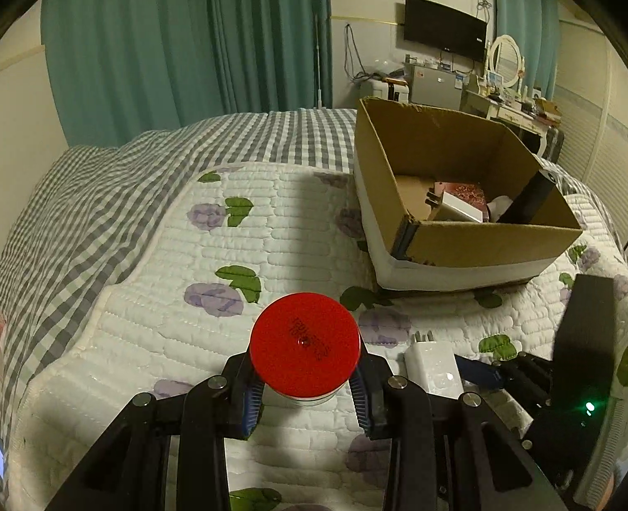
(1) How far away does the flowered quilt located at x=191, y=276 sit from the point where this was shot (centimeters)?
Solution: Roughly 20.0 cm
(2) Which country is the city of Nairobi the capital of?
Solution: Nairobi is the capital of Kenya.
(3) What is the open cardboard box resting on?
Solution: The flowered quilt on the bed
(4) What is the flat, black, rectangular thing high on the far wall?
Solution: It is a television.
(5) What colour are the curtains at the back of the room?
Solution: Teal green
